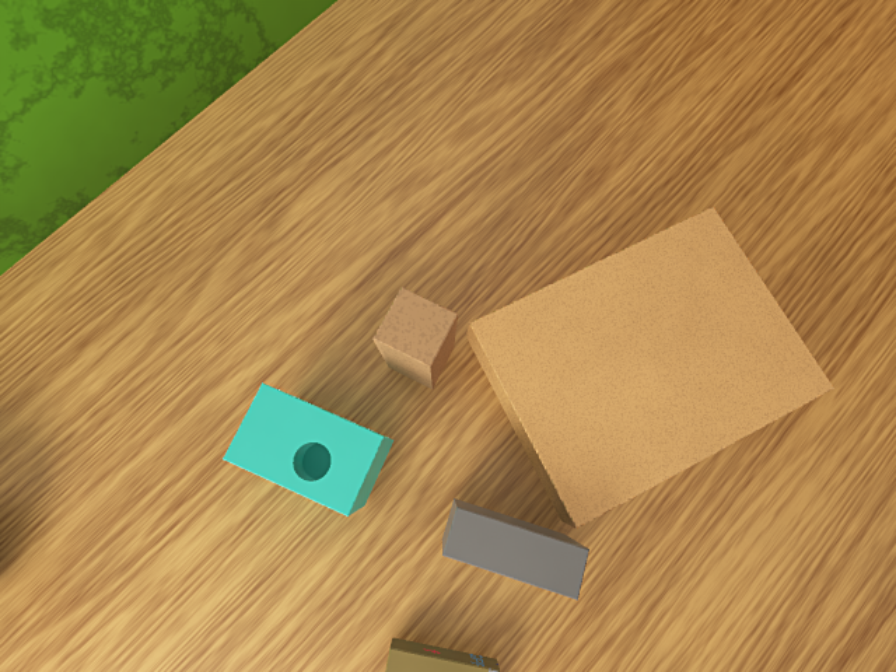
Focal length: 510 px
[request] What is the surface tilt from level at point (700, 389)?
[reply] roughly 0 degrees
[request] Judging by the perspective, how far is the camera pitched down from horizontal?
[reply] roughly 77 degrees
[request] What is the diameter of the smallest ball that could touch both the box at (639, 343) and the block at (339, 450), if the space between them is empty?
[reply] roughly 0.081 meters
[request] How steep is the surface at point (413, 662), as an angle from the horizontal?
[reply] roughly 0 degrees
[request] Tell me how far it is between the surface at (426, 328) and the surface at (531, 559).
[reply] roughly 0.145 meters
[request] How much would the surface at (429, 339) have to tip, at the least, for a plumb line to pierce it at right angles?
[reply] roughly 0 degrees
